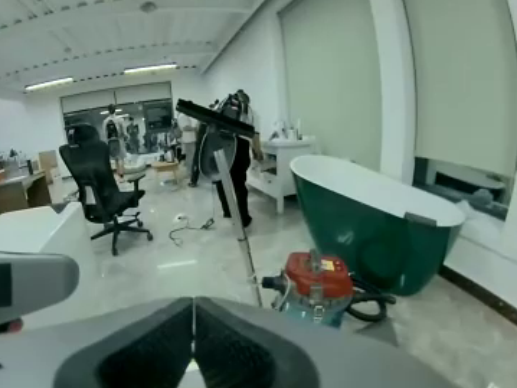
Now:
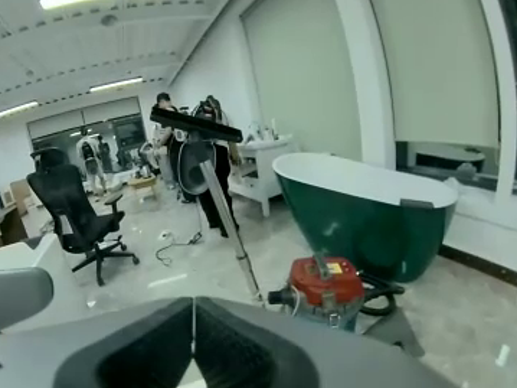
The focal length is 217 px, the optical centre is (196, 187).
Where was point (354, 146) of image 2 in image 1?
[374, 156]
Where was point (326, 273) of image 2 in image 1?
[318, 267]
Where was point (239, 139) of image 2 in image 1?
[257, 135]
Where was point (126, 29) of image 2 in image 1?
[164, 16]
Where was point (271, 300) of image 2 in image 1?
[264, 285]
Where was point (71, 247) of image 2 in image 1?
[92, 216]
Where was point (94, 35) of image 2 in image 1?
[133, 19]
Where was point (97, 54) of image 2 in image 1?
[134, 37]
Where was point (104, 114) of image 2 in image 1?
[136, 96]
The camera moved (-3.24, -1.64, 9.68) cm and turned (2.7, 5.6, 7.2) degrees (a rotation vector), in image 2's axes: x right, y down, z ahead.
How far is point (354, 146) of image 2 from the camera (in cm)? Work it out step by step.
Match in image 1: (374, 156)
Lens distortion: too large to triangulate
Depth by eye: about 170.0 cm
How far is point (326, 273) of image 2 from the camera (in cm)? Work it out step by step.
Match in image 1: (318, 267)
Lens distortion: too large to triangulate
Depth by eye: about 67.4 cm
